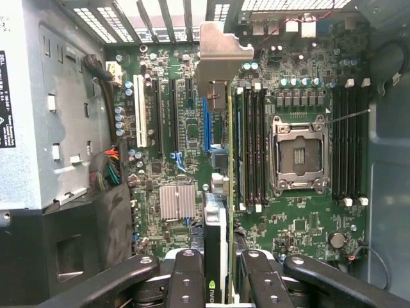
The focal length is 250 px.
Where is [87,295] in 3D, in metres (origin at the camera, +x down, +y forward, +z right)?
(0.042, 0.075, -0.035)

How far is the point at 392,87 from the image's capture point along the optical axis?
0.28 meters

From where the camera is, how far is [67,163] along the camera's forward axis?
21.5cm

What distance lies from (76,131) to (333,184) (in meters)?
0.30

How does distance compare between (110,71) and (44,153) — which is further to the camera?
(110,71)

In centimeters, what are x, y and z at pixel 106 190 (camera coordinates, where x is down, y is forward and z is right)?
(3.4, 24.9, -9.7)

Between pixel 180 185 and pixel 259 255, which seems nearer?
pixel 259 255

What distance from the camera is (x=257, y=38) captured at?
0.30m

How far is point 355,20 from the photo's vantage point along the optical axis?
29.0 cm

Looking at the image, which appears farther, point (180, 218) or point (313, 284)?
point (180, 218)

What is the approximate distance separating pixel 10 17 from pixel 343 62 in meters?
0.33

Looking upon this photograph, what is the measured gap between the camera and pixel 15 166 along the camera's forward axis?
17.2 cm

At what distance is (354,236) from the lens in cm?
33.5

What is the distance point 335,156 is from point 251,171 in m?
0.11

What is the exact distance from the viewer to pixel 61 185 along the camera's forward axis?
203 millimetres

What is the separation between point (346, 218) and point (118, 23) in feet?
1.17

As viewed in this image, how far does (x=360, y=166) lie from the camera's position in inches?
12.64
